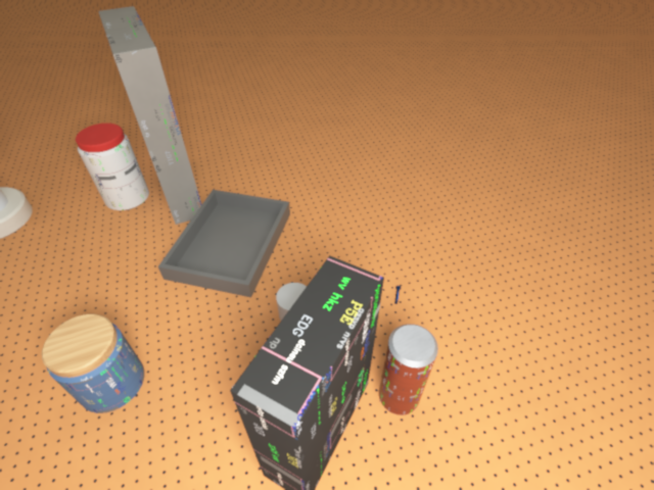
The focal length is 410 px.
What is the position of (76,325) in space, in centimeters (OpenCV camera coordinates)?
(-29.7, 9.5, 48.7)

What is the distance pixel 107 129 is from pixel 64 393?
0.444 metres

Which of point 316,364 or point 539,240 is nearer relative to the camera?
point 316,364

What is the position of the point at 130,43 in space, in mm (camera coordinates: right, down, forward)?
(-273, -281, 571)

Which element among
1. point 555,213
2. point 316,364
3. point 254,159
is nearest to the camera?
point 316,364

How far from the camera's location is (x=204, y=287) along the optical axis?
0.662 meters

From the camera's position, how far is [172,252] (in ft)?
2.215

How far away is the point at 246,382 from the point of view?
0.315 m

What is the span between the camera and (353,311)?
36.0 cm

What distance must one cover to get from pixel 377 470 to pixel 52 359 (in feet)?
1.272

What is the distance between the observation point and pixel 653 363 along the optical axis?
22.41 inches

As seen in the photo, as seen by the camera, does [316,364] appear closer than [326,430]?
Yes

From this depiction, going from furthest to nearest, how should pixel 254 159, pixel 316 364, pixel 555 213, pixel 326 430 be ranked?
pixel 254 159, pixel 555 213, pixel 326 430, pixel 316 364

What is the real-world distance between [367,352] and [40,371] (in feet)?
1.495

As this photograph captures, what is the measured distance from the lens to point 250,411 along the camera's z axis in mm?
322

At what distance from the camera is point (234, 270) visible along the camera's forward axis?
0.687 meters

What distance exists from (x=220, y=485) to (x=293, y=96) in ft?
3.103

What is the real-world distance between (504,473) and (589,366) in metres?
0.205

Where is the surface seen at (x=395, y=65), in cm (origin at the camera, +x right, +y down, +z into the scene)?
(21.2, -55.0, 126.1)

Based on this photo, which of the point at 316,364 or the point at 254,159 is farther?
the point at 254,159

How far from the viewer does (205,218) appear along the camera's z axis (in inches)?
30.23

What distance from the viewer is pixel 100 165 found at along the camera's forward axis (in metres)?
0.716

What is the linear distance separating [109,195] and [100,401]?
0.408 m
